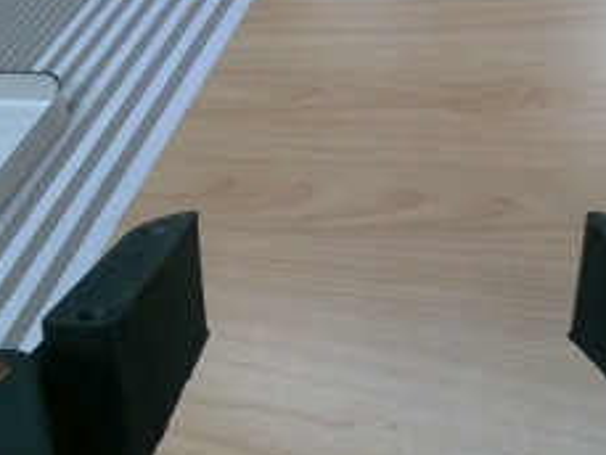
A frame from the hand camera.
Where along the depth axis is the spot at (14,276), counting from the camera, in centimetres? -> 28.3
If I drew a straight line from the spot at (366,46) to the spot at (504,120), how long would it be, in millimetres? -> 95
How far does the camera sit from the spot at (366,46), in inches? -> 11.9
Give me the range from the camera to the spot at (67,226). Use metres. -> 0.292
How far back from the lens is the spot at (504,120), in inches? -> 9.5
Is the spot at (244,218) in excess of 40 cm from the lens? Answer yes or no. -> No.
